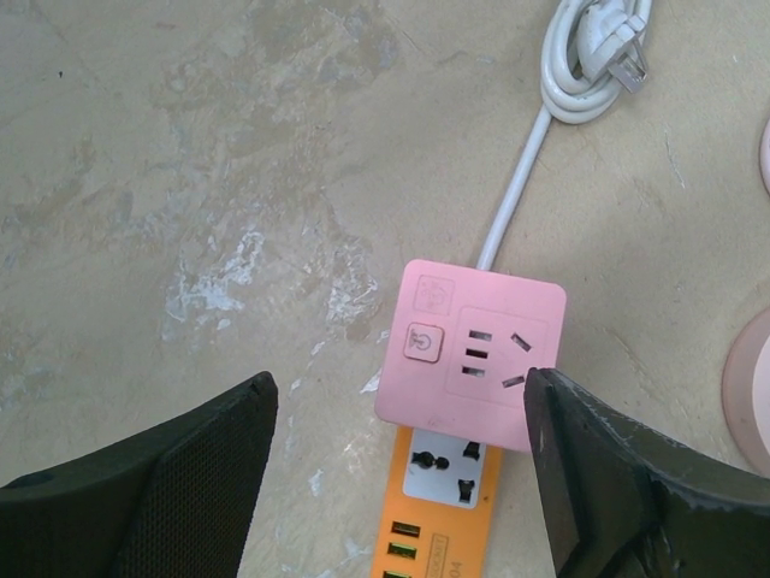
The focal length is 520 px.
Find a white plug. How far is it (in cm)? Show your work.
Pixel: (610, 29)
Edges: (576, 46), (639, 46)
Apparent size = 639 - 576 = 63 px
Actual size ~ 3.0 cm
Depth = focal length * actual size / apparent size = 520 * 3.0 / 63 = 24.8 cm
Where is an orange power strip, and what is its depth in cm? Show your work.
Pixel: (433, 535)
Edges: (385, 501), (489, 522)
Apparent size = sqrt((489 - 385)**2 + (522 - 501)**2) = 106 px
Actual size ~ 4.7 cm
Depth = focal length * actual size / apparent size = 520 * 4.7 / 106 = 23.1 cm
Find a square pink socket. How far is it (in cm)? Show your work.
Pixel: (475, 331)
Edges: (454, 435), (489, 272)
Apparent size = sqrt((489 - 454)**2 + (435 - 272)**2) = 167 px
Actual size ~ 5.8 cm
Depth = focal length * actual size / apparent size = 520 * 5.8 / 167 = 18.1 cm
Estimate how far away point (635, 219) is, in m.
0.271
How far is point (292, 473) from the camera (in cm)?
26.9
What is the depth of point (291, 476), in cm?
26.9
